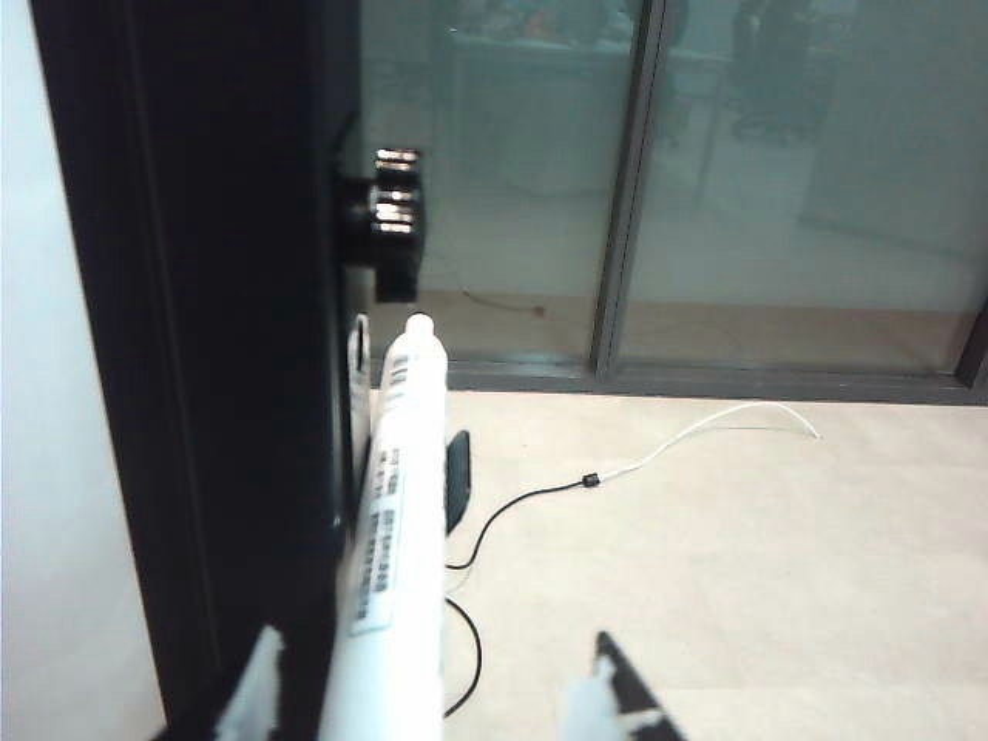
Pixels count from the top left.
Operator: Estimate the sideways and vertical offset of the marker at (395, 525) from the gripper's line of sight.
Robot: 8 millimeters to the left and 4 millimeters up
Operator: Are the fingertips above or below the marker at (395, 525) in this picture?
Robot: below
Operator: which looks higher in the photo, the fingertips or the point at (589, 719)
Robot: the fingertips
